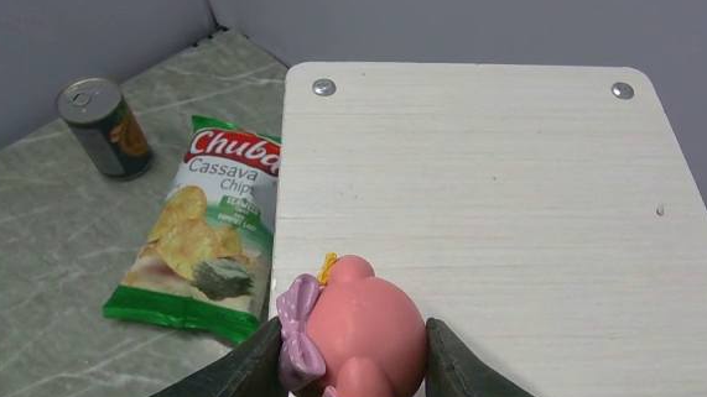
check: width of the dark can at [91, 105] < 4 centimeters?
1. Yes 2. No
2.

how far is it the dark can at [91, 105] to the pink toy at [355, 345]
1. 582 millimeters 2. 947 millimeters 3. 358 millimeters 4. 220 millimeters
1.

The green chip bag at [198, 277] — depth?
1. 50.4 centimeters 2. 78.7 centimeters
1.

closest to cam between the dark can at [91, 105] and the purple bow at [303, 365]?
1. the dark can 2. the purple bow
2.

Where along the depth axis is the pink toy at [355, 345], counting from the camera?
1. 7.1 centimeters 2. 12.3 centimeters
2.

